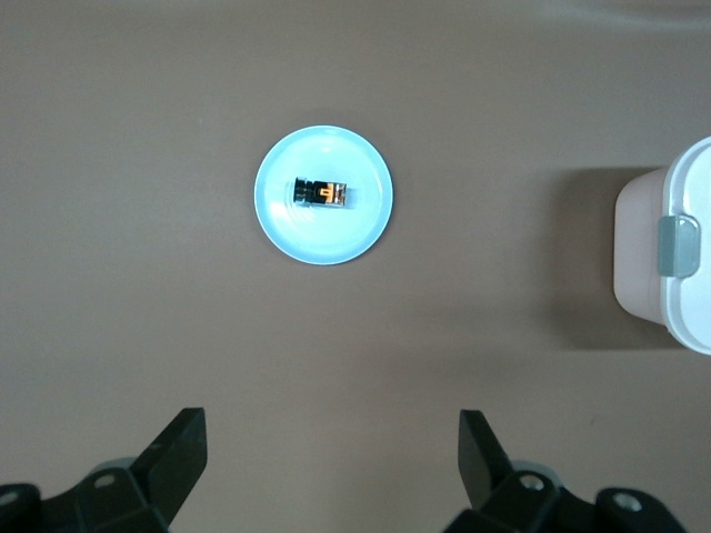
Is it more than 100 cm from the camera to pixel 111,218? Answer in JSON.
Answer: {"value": false}
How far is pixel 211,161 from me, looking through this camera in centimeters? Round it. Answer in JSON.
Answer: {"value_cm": 59}
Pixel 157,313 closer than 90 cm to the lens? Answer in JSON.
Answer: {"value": true}
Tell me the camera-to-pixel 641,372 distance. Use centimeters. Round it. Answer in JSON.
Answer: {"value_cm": 61}
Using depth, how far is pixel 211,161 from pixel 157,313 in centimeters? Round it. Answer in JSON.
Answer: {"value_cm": 22}
